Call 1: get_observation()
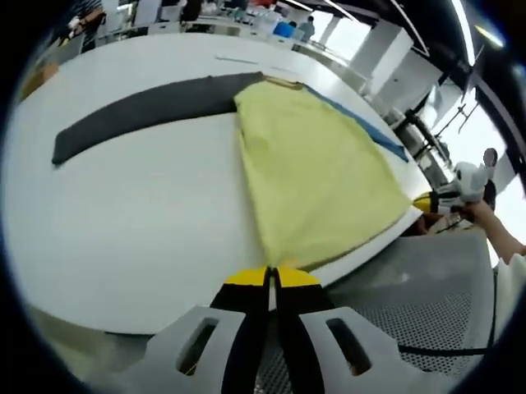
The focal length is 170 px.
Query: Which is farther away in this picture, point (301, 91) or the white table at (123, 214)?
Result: Point (301, 91)
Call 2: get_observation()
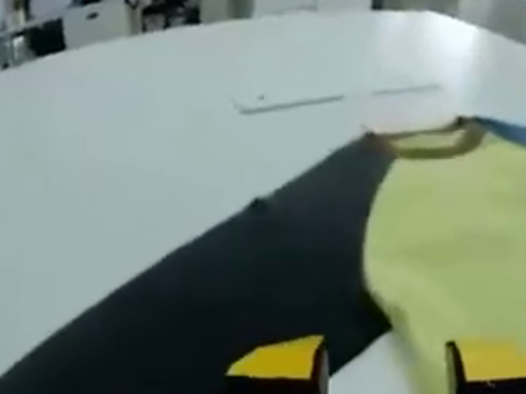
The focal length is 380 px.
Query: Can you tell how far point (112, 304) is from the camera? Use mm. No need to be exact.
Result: About 230 mm
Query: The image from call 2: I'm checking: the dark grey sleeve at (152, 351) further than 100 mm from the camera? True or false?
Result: True
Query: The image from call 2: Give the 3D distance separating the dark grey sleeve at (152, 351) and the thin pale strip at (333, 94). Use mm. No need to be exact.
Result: About 376 mm
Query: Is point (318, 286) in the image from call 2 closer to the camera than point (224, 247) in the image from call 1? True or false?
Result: False
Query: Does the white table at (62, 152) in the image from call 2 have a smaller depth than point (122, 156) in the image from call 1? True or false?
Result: False
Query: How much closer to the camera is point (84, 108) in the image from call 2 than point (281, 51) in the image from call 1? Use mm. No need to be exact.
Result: 186 mm
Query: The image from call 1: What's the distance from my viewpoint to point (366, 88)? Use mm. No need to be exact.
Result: About 2603 mm
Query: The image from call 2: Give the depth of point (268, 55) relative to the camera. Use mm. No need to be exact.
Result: About 638 mm
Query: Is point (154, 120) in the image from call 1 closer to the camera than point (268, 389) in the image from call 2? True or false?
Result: False
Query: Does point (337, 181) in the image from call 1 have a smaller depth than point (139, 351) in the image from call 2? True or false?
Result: False
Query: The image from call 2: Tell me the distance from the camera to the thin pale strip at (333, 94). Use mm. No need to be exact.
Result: About 468 mm
